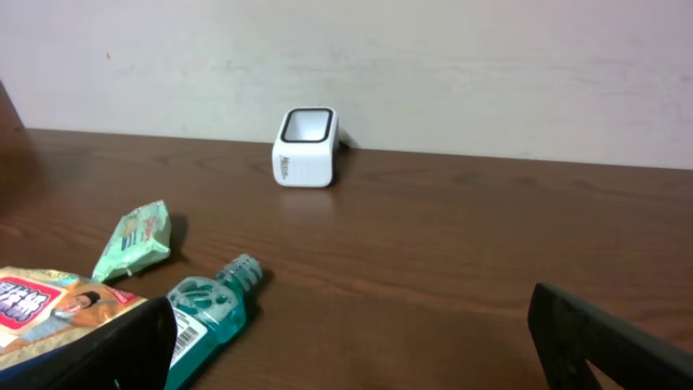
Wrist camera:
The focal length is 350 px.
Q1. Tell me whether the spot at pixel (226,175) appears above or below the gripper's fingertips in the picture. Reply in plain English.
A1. In the picture, the spot at pixel (226,175) is above the gripper's fingertips.

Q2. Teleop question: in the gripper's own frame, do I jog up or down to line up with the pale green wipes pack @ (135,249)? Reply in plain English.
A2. For pointing at the pale green wipes pack @ (135,249), the required vertical shift in the gripper frame is down.

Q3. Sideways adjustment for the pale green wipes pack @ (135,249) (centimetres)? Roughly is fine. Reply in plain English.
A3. Measured sideways from the fingers, the position of the pale green wipes pack @ (135,249) is 22 cm left.

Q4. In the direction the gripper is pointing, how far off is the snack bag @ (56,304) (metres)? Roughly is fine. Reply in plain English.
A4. The snack bag @ (56,304) lies ahead of the gripper tips, along the gripper axis, by 0.15 m.

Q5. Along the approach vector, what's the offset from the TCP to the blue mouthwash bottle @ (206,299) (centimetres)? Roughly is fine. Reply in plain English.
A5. The remaining forward travel before the fingers are even with the blue mouthwash bottle @ (206,299) is 15 cm.

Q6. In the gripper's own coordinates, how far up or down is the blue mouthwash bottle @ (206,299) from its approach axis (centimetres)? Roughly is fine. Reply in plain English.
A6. The up/down move of the end effector in its own frame that lines it up with the blue mouthwash bottle @ (206,299) is 12 cm down.

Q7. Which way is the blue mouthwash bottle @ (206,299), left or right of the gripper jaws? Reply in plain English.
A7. Compared with the jaws, the blue mouthwash bottle @ (206,299) is off to the left.

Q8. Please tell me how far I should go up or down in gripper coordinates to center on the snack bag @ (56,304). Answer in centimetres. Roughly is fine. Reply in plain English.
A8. The up/down offset of the snack bag @ (56,304) from the tool axis, in the gripper's frame, is 14 cm down.

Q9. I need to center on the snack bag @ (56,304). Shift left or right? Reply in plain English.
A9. With the gripper as reference, the snack bag @ (56,304) sits to the left.

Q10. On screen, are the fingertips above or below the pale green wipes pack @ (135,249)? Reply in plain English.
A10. The fingertips appear below the pale green wipes pack @ (135,249) in the picture.

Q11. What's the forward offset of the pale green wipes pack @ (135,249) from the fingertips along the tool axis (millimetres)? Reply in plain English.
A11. Only counting the approach direction, the pale green wipes pack @ (135,249) is forward of the fingertip plane by 233 mm.

